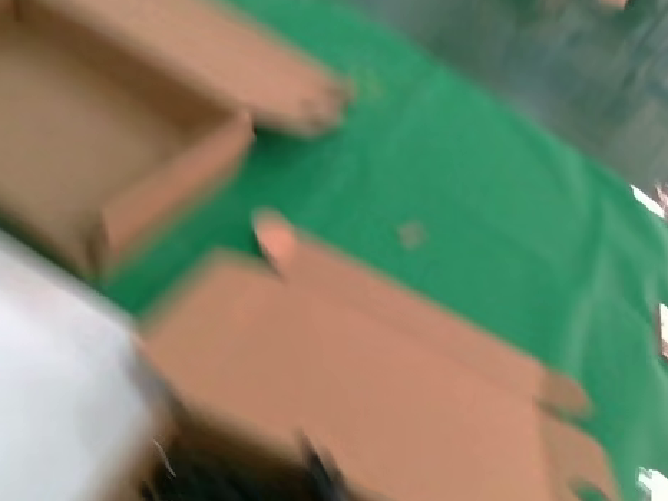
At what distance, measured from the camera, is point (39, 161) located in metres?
0.444

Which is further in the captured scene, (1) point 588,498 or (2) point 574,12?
(2) point 574,12

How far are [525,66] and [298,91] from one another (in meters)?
2.352

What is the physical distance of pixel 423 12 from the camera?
2.617 m

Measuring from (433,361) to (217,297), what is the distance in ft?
0.576

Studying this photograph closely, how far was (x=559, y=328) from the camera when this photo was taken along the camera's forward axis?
531 mm

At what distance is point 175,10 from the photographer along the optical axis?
60.2 cm

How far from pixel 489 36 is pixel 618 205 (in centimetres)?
226.2

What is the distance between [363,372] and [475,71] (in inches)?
89.96

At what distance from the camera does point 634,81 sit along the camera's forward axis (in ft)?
9.895

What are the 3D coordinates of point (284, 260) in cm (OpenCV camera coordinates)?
(-4.1, 0.9, 47.0)

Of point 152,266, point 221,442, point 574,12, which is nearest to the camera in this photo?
point 221,442

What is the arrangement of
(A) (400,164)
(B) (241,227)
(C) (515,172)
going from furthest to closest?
1. (C) (515,172)
2. (A) (400,164)
3. (B) (241,227)

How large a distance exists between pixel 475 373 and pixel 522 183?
1.023ft

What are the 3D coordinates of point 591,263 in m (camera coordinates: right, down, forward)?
(0.286, 0.014, 0.615)

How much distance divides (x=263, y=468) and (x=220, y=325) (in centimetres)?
10.5

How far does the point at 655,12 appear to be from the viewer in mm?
3775

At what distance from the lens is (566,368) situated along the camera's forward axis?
0.500m

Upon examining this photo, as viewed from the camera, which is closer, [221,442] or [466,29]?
[221,442]

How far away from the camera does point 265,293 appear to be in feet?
1.404

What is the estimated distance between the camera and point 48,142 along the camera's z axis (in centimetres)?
45.9

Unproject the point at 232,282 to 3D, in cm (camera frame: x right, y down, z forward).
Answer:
(-7.6, 2.4, 42.6)

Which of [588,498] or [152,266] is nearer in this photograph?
[588,498]
